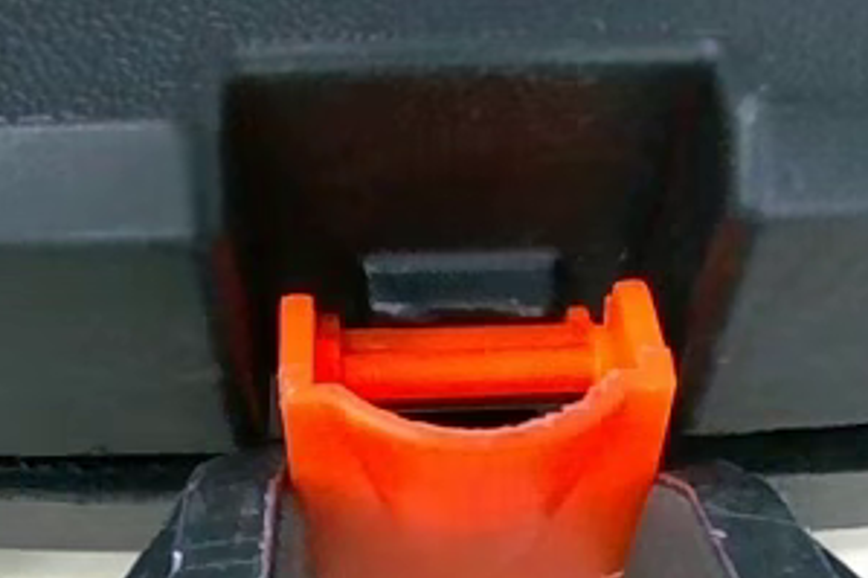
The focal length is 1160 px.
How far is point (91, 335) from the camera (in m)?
0.080
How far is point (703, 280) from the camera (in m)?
0.078
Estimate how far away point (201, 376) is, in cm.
8.6
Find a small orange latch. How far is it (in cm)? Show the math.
Position in the image: (445, 527)
Edges: (291, 465), (659, 449)
Apparent size = sqrt((659 - 291)**2 + (465 - 449)**2) = 368 px
True size ~ 2.7 cm
Depth = focal length * true size / apparent size = 1160 * 2.7 / 368 = 8.5 cm
